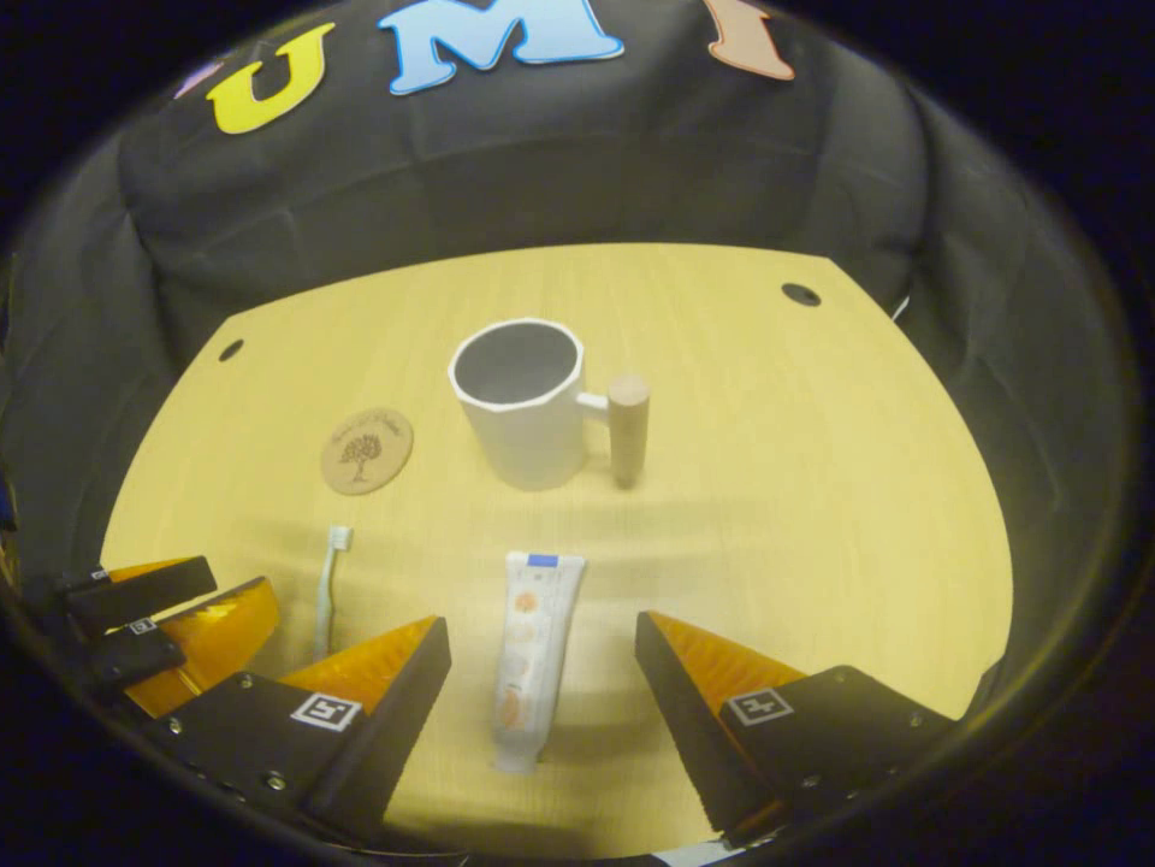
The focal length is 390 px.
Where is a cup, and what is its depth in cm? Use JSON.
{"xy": [514, 371], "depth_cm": 25.8}
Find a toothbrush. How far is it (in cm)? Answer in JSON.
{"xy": [337, 543], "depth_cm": 26.0}
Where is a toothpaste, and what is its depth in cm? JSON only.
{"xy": [540, 573], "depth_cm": 22.9}
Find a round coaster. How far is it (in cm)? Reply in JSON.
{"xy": [365, 455], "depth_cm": 31.0}
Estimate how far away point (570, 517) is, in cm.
26.3
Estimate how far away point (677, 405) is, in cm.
31.1
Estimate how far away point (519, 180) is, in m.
0.457
